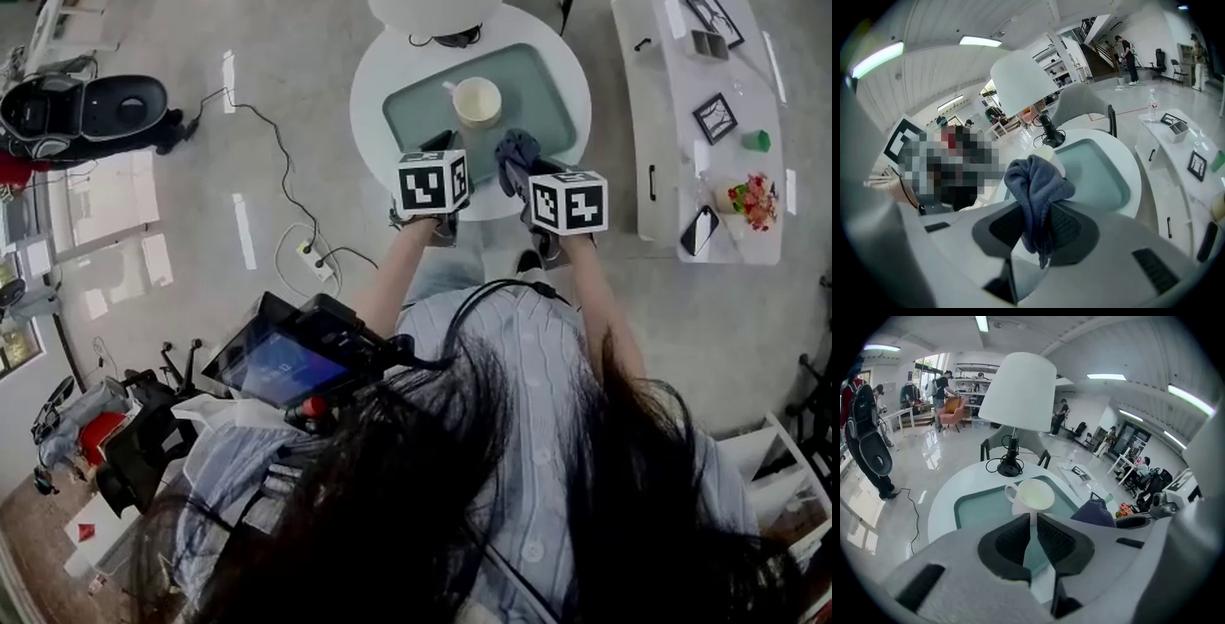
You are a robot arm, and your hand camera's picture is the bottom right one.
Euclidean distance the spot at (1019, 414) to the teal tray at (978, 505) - 0.244 metres.
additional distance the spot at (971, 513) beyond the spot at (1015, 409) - 0.034 metres.
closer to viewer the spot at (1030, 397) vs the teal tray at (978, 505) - The spot at (1030, 397).
